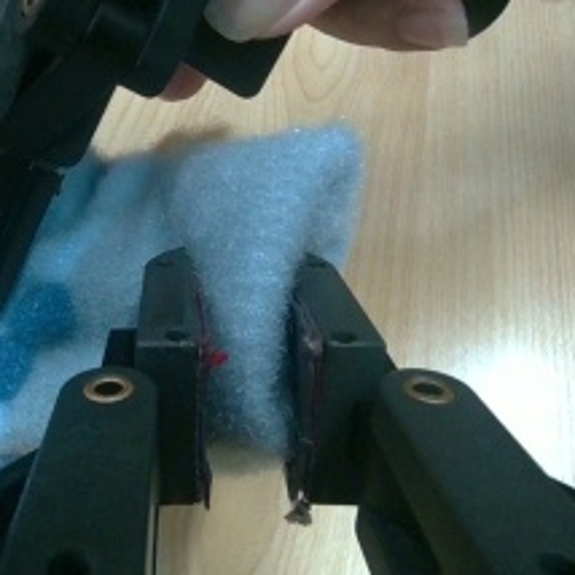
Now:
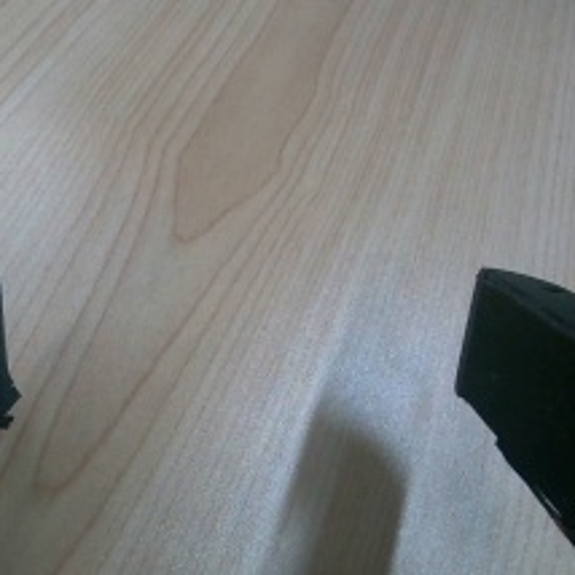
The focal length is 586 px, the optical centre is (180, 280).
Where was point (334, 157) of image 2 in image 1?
hidden
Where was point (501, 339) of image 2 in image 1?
on the gripper
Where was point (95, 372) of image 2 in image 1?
out of view
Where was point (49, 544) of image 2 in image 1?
out of view
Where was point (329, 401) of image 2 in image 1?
out of view
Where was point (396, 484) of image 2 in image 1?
out of view
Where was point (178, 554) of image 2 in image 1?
out of view
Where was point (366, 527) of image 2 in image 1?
out of view
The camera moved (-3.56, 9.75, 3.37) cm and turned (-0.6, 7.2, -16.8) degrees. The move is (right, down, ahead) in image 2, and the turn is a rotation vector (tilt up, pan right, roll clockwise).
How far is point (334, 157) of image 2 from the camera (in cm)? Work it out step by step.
In image 1: hidden, so can't triangulate
Depth by eye ≈ 14.9 cm
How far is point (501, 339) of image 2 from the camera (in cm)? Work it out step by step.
In image 1: it moves with the camera, so can't triangulate
Depth by eye ≈ 8.6 cm
